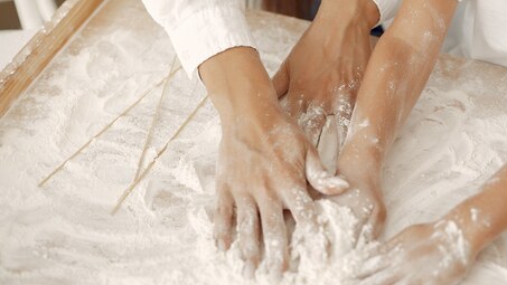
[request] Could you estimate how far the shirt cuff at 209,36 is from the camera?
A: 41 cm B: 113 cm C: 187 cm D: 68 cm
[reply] B
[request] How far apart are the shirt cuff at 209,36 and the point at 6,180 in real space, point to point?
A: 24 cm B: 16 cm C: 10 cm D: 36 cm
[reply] A
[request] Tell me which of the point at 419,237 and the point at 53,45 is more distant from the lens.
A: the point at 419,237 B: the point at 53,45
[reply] B
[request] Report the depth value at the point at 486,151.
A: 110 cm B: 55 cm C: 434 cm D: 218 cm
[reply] A
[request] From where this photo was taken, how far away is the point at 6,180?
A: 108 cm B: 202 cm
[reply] A
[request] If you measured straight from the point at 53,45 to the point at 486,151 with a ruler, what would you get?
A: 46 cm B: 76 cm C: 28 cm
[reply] A
